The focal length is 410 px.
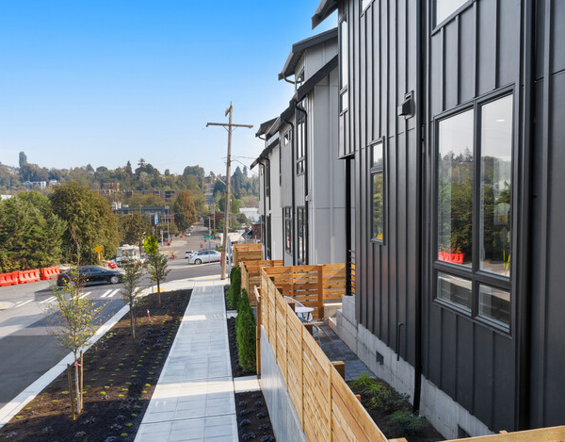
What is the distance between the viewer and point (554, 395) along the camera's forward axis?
340 centimetres

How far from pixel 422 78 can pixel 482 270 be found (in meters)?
2.74

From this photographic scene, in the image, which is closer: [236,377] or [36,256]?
[236,377]

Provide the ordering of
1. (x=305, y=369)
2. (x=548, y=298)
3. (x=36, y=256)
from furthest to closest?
(x=36, y=256) > (x=305, y=369) > (x=548, y=298)

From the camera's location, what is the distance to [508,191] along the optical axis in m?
4.02

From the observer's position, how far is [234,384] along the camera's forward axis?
899 centimetres

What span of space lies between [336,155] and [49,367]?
9.86 metres

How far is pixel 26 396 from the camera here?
8780 millimetres

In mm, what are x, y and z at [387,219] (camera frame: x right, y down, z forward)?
(1779, -31, 6973)

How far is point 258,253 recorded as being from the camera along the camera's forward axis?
22564 mm

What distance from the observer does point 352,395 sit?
2.71 meters

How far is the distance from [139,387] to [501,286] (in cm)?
763

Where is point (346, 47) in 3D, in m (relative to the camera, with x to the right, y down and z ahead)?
(1.45, -3.95, 9.45)

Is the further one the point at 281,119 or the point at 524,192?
the point at 281,119

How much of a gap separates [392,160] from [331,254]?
6.46 m

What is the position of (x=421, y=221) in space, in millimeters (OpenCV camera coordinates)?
(1923, 1, 5694)

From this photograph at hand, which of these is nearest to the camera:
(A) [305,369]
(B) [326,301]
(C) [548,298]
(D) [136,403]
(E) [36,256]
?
(C) [548,298]

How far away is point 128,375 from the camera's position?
376 inches

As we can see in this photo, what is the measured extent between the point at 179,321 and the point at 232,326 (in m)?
2.26

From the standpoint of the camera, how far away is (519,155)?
3.79 meters

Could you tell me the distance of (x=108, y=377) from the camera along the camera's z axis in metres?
9.46

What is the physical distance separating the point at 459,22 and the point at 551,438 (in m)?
4.35
